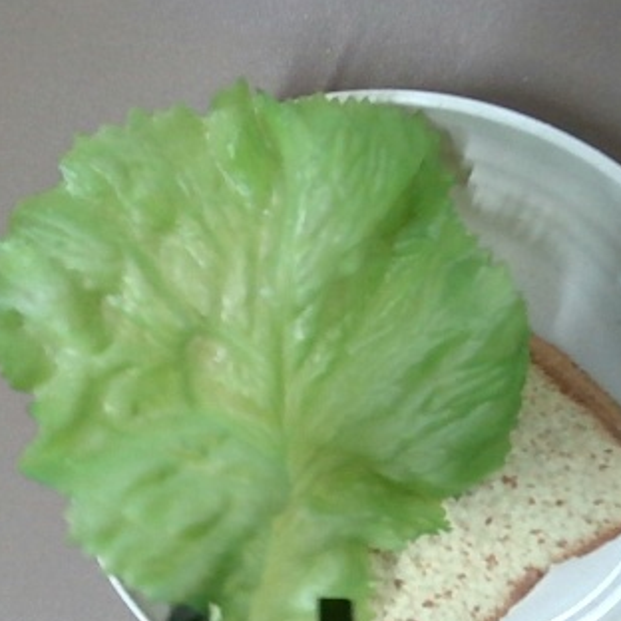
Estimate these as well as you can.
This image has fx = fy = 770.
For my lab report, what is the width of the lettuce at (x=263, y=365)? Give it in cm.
Roughly 10.0 centimetres.
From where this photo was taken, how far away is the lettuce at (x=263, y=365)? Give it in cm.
Estimated at 15.3 centimetres.
